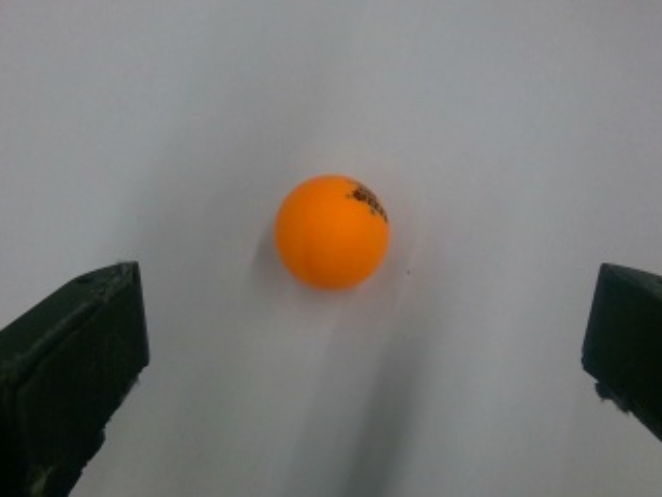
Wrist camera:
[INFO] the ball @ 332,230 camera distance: 15 cm
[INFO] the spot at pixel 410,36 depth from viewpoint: 21 cm
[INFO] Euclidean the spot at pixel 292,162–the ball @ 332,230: 6 cm
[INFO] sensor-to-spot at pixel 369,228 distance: 15 cm
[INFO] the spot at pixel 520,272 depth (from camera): 17 cm
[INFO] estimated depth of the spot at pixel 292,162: 20 cm
